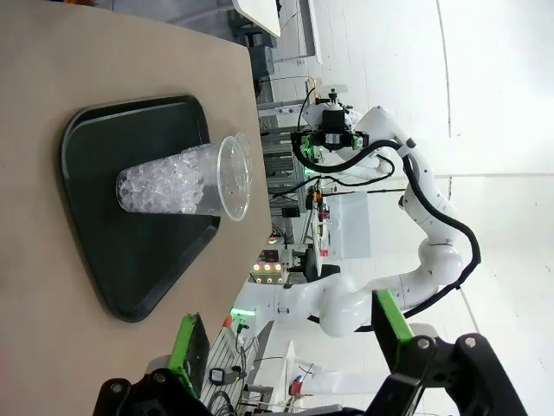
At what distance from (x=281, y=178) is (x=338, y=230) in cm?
65.4

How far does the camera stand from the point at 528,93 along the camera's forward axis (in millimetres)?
2959

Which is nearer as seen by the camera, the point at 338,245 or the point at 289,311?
the point at 289,311

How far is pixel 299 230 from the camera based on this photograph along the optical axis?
3072mm

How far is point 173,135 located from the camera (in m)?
0.476

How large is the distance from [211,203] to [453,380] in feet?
0.885

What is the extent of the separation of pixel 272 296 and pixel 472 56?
3919 mm

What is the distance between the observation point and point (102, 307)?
1.024ft

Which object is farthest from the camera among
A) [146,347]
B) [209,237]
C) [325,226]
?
[325,226]

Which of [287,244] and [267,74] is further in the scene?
[287,244]

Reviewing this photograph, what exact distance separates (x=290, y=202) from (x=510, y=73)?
338.7 cm

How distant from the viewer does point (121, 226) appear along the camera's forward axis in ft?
1.171

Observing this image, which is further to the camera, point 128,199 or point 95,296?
point 128,199

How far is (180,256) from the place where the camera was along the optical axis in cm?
48.9

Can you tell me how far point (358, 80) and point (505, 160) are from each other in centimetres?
227.9

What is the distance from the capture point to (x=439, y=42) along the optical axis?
10.160ft

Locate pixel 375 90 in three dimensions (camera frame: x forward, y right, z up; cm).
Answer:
(357.4, 121.2, 152.5)

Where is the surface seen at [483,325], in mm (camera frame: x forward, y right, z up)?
(2629, 2143, -1167)

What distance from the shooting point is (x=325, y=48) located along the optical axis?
3.492m

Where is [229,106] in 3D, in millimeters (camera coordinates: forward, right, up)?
(710, -114, 254)

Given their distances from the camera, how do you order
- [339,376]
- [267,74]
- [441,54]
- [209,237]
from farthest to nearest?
[441,54] > [267,74] > [339,376] > [209,237]

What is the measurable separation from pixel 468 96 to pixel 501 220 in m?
1.836

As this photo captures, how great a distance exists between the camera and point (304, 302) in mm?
912
